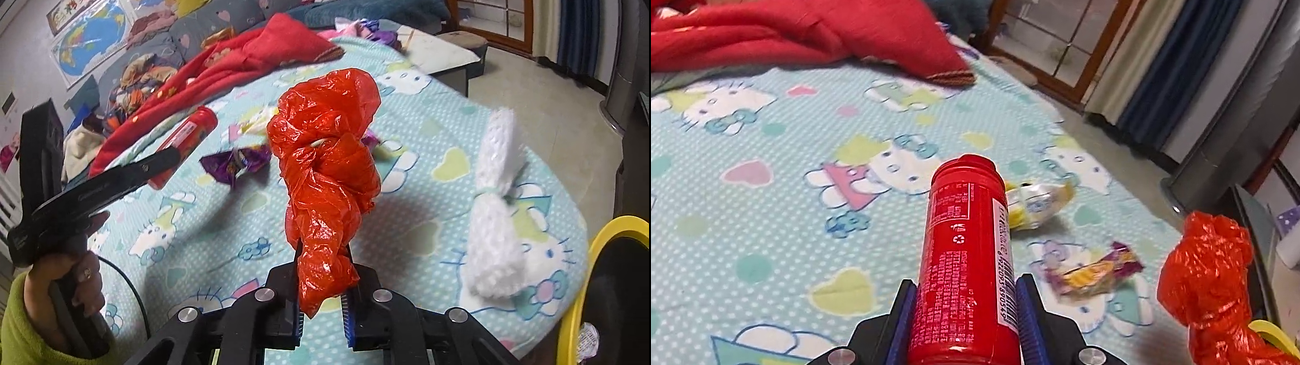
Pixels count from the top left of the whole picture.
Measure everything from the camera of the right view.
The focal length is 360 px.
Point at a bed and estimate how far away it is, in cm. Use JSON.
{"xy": [671, 243], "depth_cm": 16.5}
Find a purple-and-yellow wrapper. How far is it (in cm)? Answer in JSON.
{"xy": [1094, 271], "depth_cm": 25.4}
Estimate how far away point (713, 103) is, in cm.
26.6
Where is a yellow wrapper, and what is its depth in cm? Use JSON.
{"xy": [1038, 202], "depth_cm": 26.5}
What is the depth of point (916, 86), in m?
0.41
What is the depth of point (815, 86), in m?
0.34
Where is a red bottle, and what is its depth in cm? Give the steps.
Position in the image: (965, 277)
Endpoints: (919, 274), (1013, 274)
Size in pixels = 1013 - 919 = 94 px
Actual size ≈ 3.1 cm
Distance from the camera = focal length * actual size / size in pixels = 360 * 3.1 / 94 = 11.9 cm
